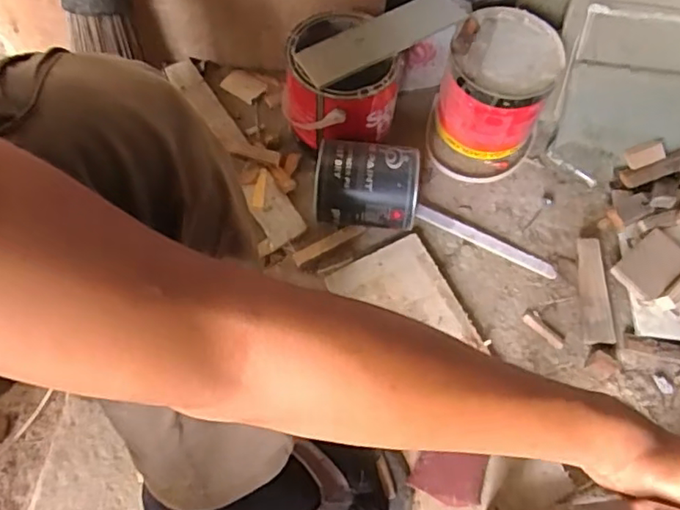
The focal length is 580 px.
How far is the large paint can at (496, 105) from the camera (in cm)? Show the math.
Edge pixels: (528, 11), (453, 177)
Real span ≈ 25.8 cm
Span in pixels = √((528 - 453)² + (177 - 11)²) = 182 px
Depth = focal length × real span / span in pixels = 580 × 25.8 / 182 = 82.2 cm
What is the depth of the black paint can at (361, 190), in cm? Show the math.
Edge pixels: (315, 184), (419, 184)
Real span ≈ 13.7 cm
Span in pixels = 419 - 315 = 104 px
Depth = focal length × real span / span in pixels = 580 × 13.7 / 104 = 76.4 cm
